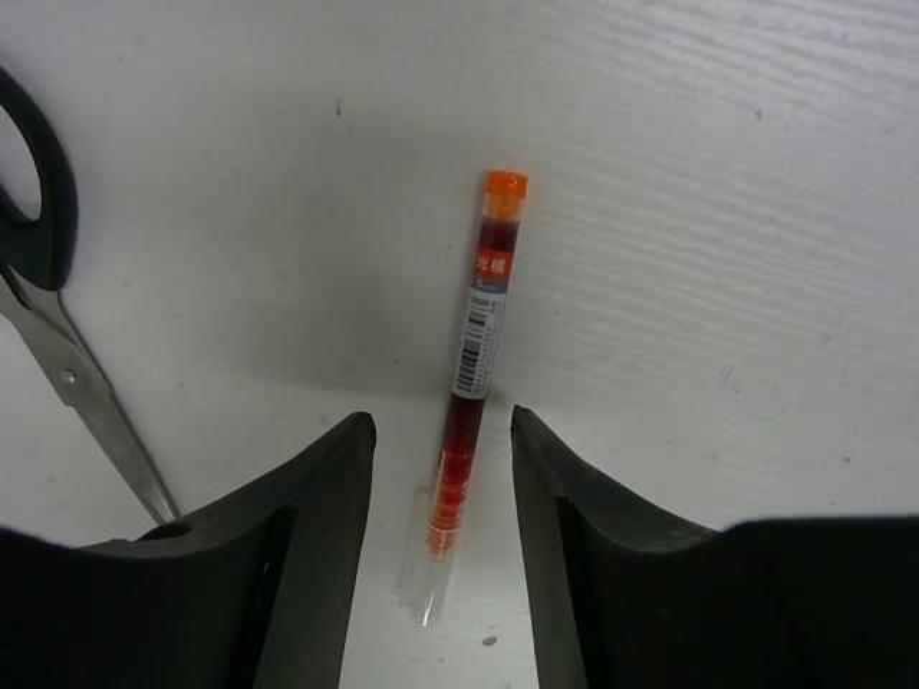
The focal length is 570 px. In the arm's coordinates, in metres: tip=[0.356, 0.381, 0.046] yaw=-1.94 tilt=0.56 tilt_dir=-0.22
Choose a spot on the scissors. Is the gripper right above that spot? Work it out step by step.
Scissors: at (36, 247)
Going straight down, the gripper lands at: (447, 403)
Offset right in the picture ≈ -0.111 m
Offset up in the picture ≈ 0.044 m
Picture right, in the arm's axes = (cos(yaw), sin(yaw)) = (cos(-1.94), sin(-1.94)) = (-0.361, -0.933)
Picture up, in the arm's axes = (-sin(yaw), cos(yaw)) = (0.933, -0.361)
Move = offset right × picture right + offset up × picture up = -0.111 × (-0.361, -0.933) + 0.044 × (0.933, -0.361) = (0.081, 0.088) m
Goal = tip + move = (0.356, 0.381) + (0.081, 0.088) = (0.437, 0.469) m
Distance to move = √(0.081² + 0.088²) = 0.120 m
Lined up (within 0.02 m)? 0.120 ≥ 0.02, so no
